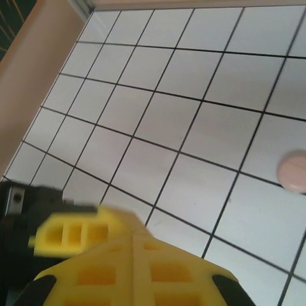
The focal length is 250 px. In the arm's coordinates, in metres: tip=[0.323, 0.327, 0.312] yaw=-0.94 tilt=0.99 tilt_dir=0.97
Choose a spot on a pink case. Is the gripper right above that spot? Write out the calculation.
Pink case: at (299, 171)
Going straight down, the gripper lands at: (236, 266)
Offset right in the picture ≈ 0.098 m
Offset up in the picture ≈ 0.107 m
Picture right, in the arm's axes = (cos(yaw), sin(yaw)) = (cos(-0.94), sin(-0.94)) = (0.590, -0.808)
Picture up, in the arm's axes = (-sin(yaw), cos(yaw)) = (0.808, 0.590)
Move = offset right × picture right + offset up × picture up = 0.098 × (0.590, -0.808) + 0.107 × (0.808, 0.590) = (0.144, -0.016) m
New position = tip + move = (0.323, 0.327) + (0.144, -0.016) = (0.467, 0.311) m
Length of the move = √(0.144² + (-0.016)²) = 0.145 m
Lined up (within 0.02 m)? 0.145 ≥ 0.02, so no
